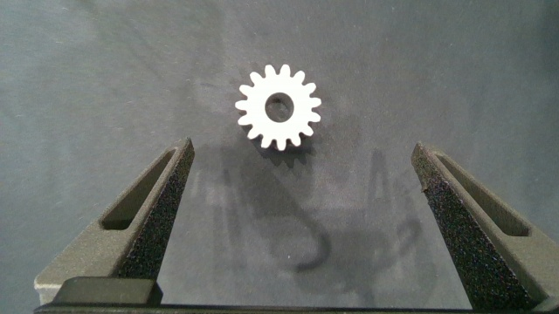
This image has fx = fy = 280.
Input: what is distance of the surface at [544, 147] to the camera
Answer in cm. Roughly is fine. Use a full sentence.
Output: The distance from the camera to the surface at [544, 147] is 19 cm.
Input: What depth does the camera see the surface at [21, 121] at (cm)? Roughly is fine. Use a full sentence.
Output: From where the picture was taken, the surface at [21, 121] is about 15 cm away.
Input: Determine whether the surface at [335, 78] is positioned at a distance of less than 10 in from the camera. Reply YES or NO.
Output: YES.
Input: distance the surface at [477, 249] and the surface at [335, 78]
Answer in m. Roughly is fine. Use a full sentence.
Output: The surface at [477, 249] and the surface at [335, 78] are 0.12 m apart.
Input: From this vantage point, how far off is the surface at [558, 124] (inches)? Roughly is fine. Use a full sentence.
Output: From the lens, the surface at [558, 124] is about 7 in away.
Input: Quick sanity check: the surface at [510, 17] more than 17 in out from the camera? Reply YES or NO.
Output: NO.
